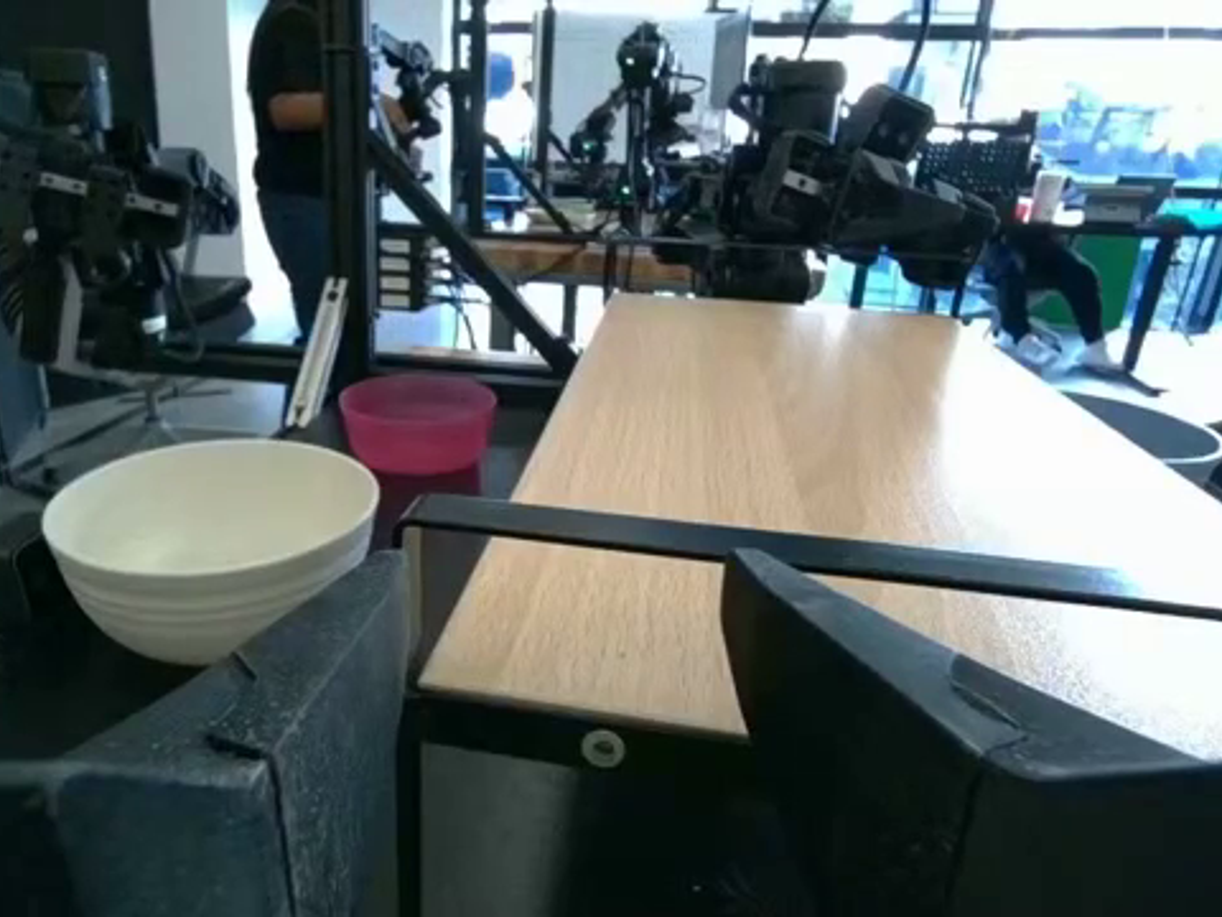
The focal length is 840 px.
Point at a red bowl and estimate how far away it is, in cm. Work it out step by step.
Pixel: (400, 424)
Opposite edges: (344, 425), (490, 425)
Span in pixels = 490 − 344 = 146 px
Physical span ≈ 11.8 cm
Distance from the camera = focal length × physical span ÷ span in pixels = 840 × 11.8 ÷ 146 = 67.9 cm
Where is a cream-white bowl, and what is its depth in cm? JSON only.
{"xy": [202, 533], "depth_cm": 47.8}
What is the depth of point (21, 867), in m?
0.036
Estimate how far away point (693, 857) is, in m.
0.138
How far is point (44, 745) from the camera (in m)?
0.360
